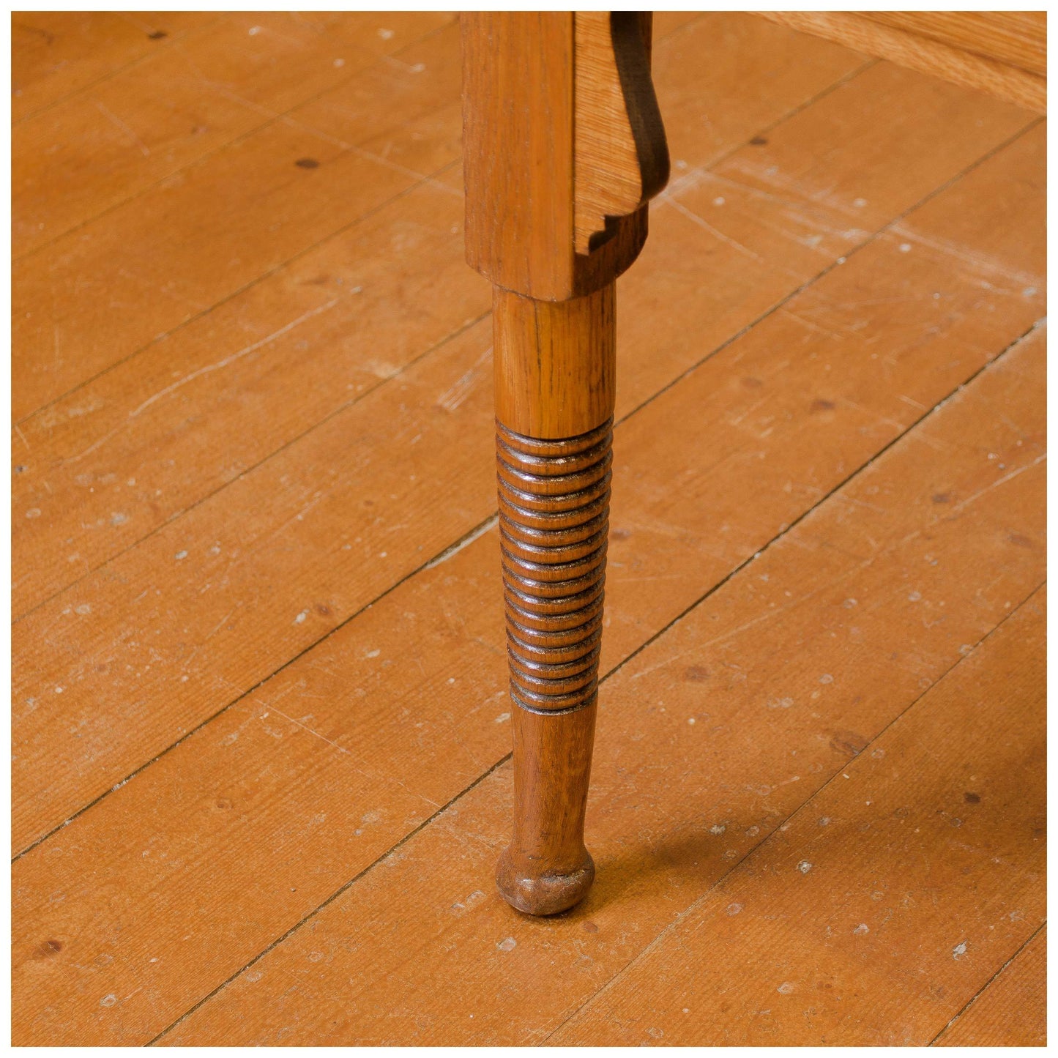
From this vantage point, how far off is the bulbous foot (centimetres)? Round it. roughly 92cm
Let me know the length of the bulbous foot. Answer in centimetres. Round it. roughly 4cm
